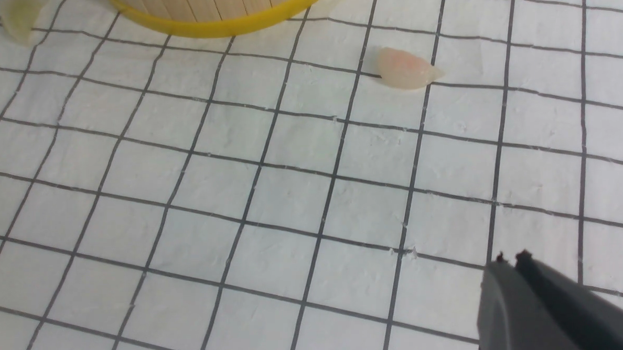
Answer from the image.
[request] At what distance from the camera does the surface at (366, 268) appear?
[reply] ~10.6 in
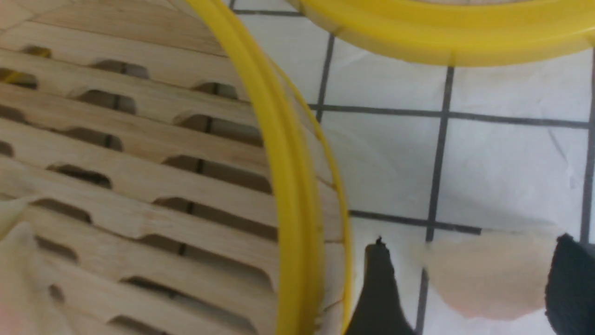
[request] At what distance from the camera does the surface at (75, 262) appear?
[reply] ~6.1 in
